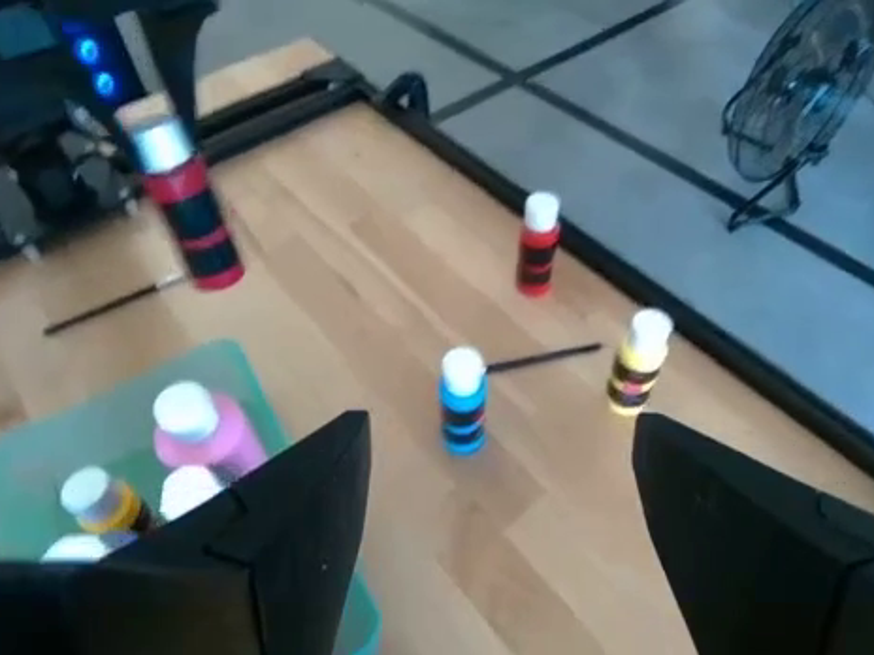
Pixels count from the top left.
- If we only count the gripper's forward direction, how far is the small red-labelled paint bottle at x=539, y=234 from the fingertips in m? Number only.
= 0.418
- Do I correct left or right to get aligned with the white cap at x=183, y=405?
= left
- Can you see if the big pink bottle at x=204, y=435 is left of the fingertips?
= yes
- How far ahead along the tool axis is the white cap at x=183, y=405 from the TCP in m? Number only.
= 0.187
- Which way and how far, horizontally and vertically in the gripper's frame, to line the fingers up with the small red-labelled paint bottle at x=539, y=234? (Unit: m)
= right: 0.063; down: 0.047
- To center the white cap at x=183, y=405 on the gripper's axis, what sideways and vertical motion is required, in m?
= left: 0.150; down: 0.090
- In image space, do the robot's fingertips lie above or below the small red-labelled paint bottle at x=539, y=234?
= below
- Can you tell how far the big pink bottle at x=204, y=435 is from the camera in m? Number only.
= 0.320
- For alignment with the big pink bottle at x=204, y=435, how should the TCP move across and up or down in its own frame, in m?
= left: 0.140; down: 0.106
